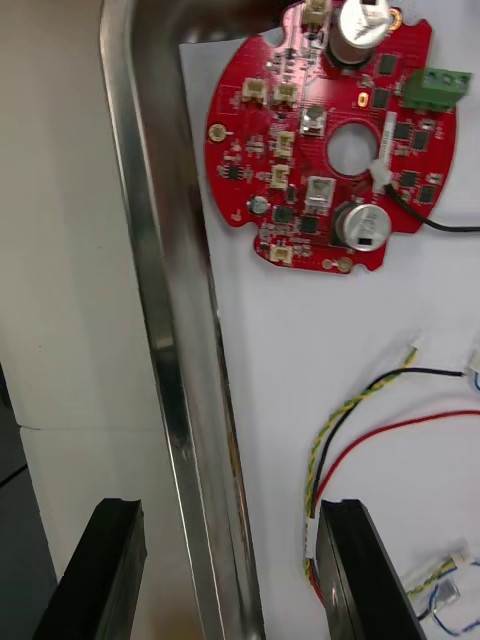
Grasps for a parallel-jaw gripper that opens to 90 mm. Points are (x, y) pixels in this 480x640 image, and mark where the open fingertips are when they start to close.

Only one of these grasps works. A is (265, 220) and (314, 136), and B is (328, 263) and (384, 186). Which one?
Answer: B

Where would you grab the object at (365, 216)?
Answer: [[346, 277], [367, 175]]

